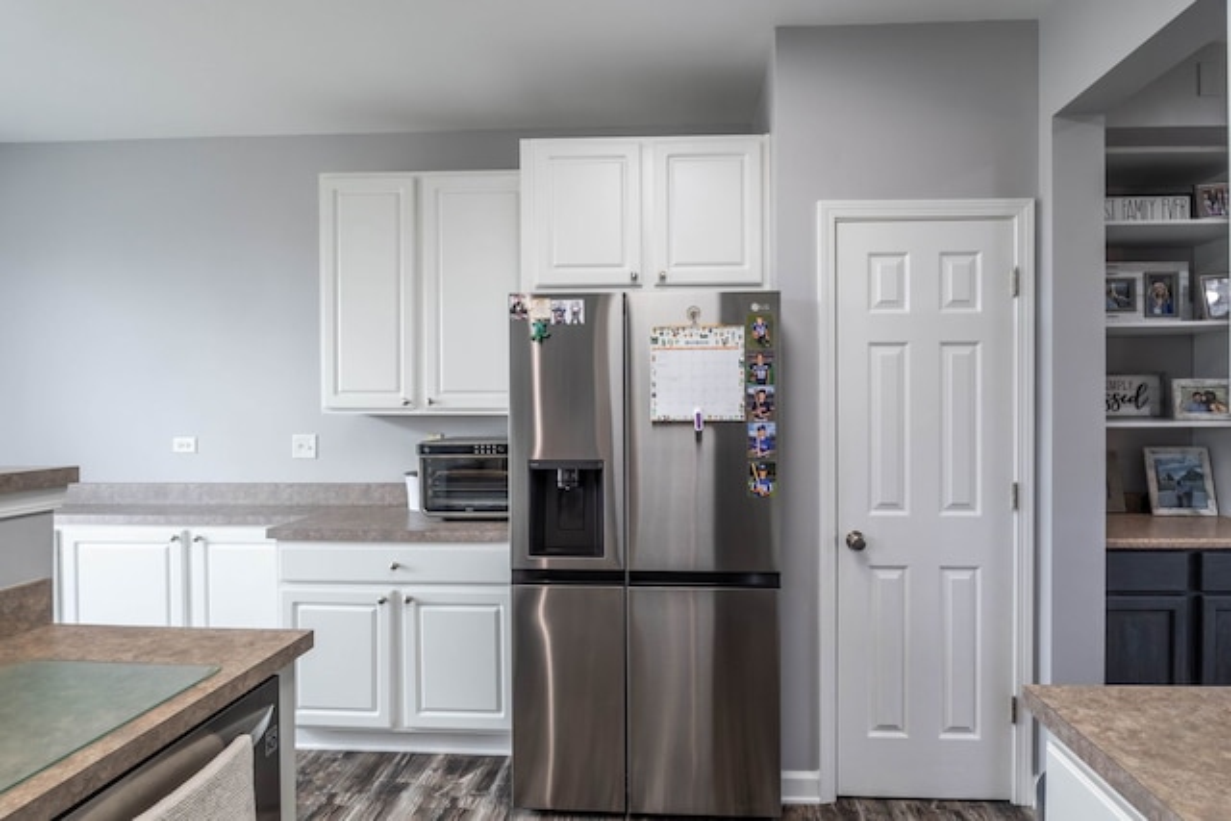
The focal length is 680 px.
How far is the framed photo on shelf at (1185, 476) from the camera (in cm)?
269.7
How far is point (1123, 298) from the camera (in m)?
2.578
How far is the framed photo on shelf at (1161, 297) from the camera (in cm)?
261.1
